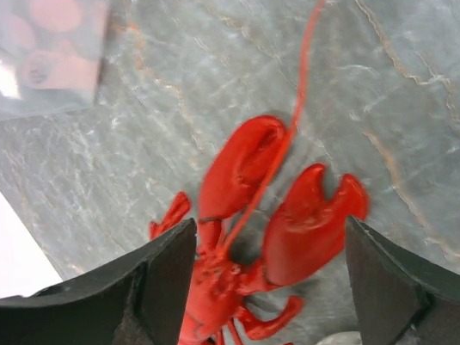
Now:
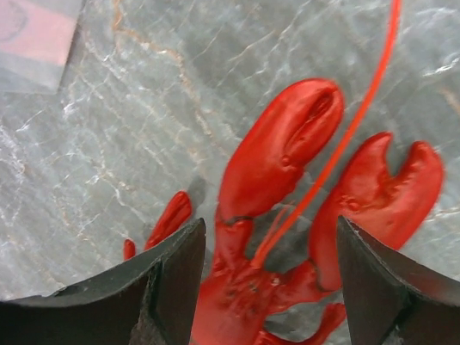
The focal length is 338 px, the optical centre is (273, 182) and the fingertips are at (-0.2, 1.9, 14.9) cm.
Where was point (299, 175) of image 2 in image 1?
[256, 190]
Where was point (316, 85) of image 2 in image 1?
[264, 122]
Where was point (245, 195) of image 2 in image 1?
[214, 203]
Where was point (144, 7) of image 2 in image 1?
[155, 54]
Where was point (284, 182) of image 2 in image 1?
[240, 196]
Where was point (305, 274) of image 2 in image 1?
[258, 268]
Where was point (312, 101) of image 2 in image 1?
[260, 135]
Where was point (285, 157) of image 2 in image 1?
[239, 177]
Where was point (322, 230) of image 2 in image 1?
[269, 236]
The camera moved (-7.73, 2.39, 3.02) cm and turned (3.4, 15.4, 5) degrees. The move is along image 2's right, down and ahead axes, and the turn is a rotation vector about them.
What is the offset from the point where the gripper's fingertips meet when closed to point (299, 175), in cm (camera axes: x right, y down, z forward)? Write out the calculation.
Match in image 1: (256, 190)
Lens distortion: small
With the camera's turn undone = (256, 190) rotated by (-3.4, -15.4, -5) degrees = (163, 217)
Disparity in x = 163 - 299 = -136 px
Pixels from centre = 163 - 273 = -110 px
Depth = (focal length * move right - pixels from centre * move ahead) / disparity = (338 * (-7.73) - (-110) * 3.02) / (-136) = (-2612.74 - (-332.2)) / (-136) = -2280.54 / (-136) = 16.8 cm
Right of the camera = (x - centre x) * depth / focal length = (299 - 273) * 16.8 / 338 = 1.3 cm
Down from the camera = (y - centre y) * depth / focal length = (175 - 182) * 16.8 / 338 = -0.3 cm
From the fingertips = (right, down, depth) - fingertips = (1.3, -0.3, 16.8) - (-0.2, 1.9, 14.9) = (1.5, -2.2, 1.9) cm
If I closed now, would that point be between the fingertips? no
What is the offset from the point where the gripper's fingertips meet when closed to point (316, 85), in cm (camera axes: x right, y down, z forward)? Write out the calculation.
Match in image 1: (264, 122)
Lens distortion: small
With the camera's turn undone = (264, 122) rotated by (-3.4, -15.4, -5) degrees = (166, 145)
Disparity in x = 166 - 316 = -150 px
Pixels from centre = 166 - 273 = -107 px
Depth = (focal length * move right - pixels from centre * move ahead) / disparity = (338 * (-7.73) - (-107) * 3.02) / (-150) = (-2612.74 - (-323.14)) / (-150) = -2289.6 / (-150) = 15.3 cm
Right of the camera = (x - centre x) * depth / focal length = (316 - 273) * 15.3 / 338 = 1.9 cm
Down from the camera = (y - centre y) * depth / focal length = (85 - 182) * 15.3 / 338 = -4.4 cm
From the fingertips = (right, down, depth) - fingertips = (1.9, -4.4, 15.3) - (-0.2, 1.9, 14.9) = (2.1, -6.3, 0.4) cm
If I closed now, would that point be between the fingertips? no
